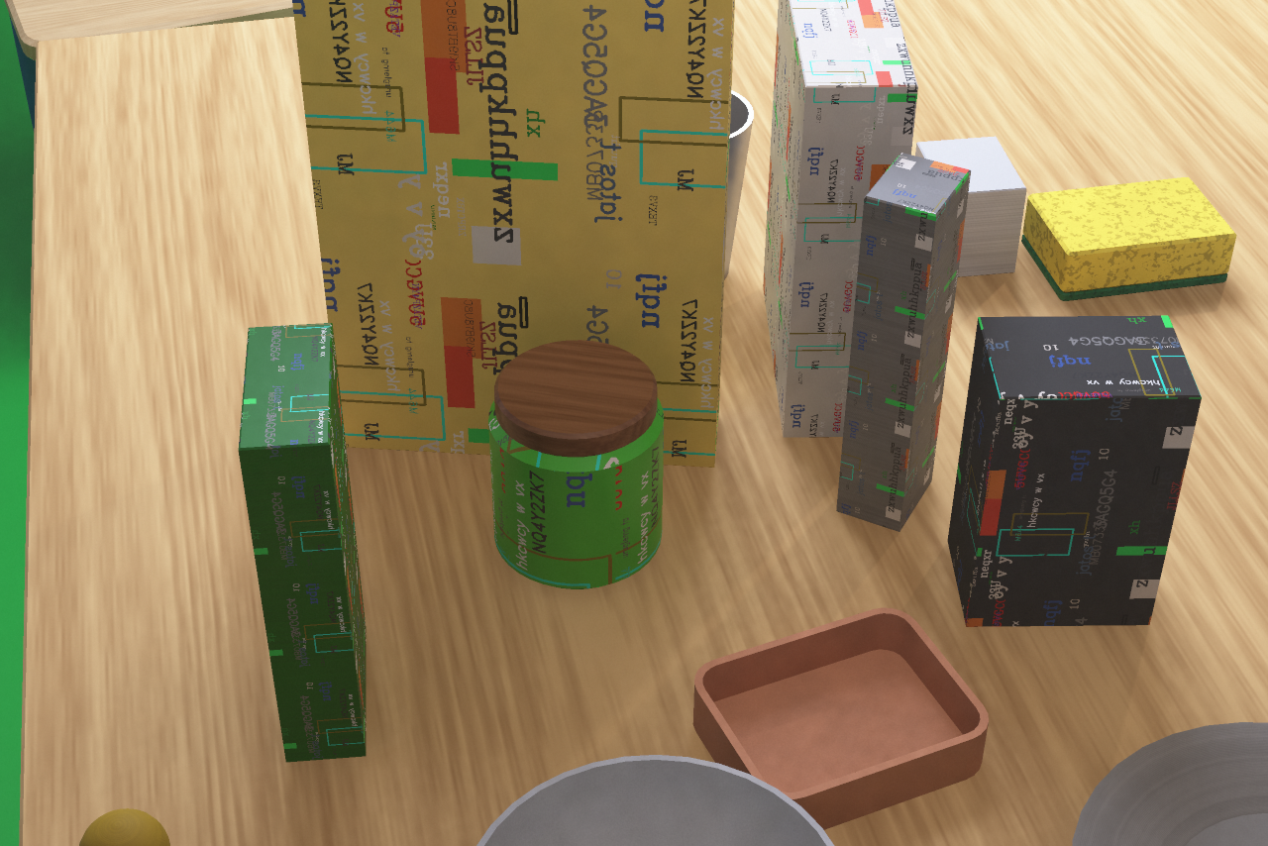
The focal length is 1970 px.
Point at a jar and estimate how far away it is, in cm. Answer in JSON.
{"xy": [577, 464], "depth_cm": 97.4}
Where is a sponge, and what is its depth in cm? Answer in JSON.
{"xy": [1127, 239], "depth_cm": 123.1}
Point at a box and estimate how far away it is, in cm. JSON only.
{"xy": [1070, 469], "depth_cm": 94.5}
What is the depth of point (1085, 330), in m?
0.961
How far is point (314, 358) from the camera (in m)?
0.867
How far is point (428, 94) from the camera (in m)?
0.977
